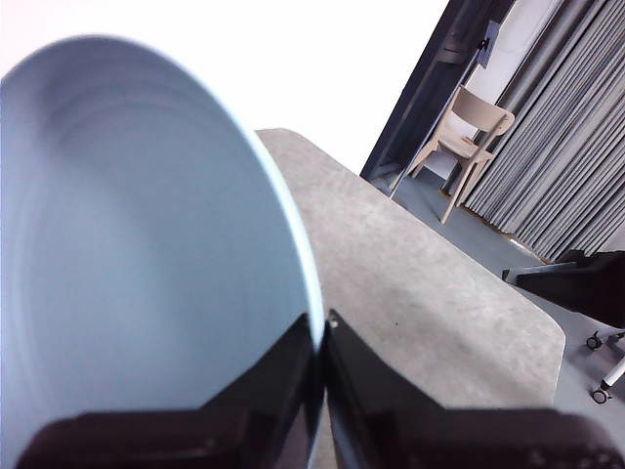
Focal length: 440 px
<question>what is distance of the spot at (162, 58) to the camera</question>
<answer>14.9 centimetres</answer>
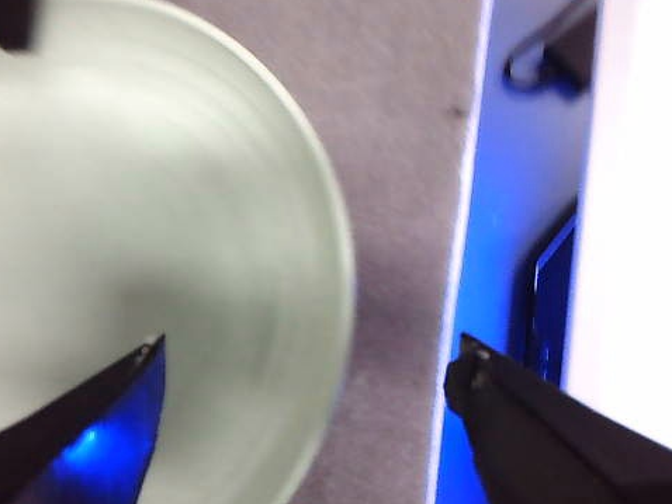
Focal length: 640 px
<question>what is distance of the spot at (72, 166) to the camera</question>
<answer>23.8 centimetres</answer>
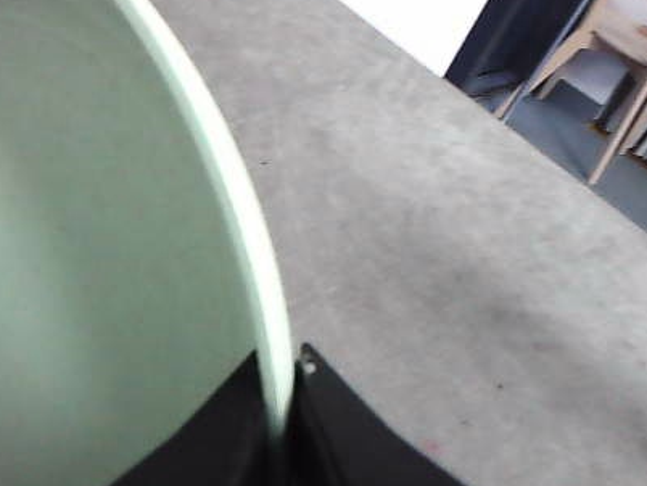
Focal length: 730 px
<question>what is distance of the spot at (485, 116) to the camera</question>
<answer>89.5 centimetres</answer>
